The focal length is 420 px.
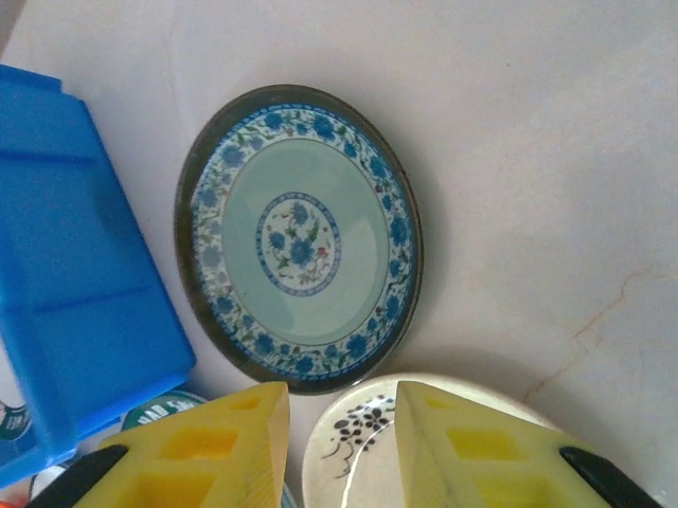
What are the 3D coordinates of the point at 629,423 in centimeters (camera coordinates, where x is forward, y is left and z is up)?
(15.2, -10.8, -6.3)

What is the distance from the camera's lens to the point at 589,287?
0.502 feet

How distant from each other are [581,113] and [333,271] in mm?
123

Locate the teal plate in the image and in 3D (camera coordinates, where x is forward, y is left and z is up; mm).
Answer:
(301, 233), at (213, 18, 11)

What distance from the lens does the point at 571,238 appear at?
15.4cm

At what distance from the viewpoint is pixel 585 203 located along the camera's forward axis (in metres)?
0.150

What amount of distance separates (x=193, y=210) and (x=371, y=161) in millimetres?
113

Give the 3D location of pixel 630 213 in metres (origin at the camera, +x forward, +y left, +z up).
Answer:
(0.144, -0.102, 0.014)

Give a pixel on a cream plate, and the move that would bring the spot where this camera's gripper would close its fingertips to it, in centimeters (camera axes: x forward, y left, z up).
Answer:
[355, 446], offset (11.9, -0.8, -6.5)

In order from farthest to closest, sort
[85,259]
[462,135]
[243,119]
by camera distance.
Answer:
1. [85,259]
2. [243,119]
3. [462,135]

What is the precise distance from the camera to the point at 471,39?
0.162 metres

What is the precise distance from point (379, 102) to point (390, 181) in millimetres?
39

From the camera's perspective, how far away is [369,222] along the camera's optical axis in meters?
0.193

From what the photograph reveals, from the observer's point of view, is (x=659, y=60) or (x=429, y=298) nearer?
(x=659, y=60)

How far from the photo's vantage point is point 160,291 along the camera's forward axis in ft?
0.891

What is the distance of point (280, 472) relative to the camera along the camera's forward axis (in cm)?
8.6

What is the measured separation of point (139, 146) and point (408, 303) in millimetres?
210

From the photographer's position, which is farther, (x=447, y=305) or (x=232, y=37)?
(x=232, y=37)

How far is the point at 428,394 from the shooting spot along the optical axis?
0.273ft
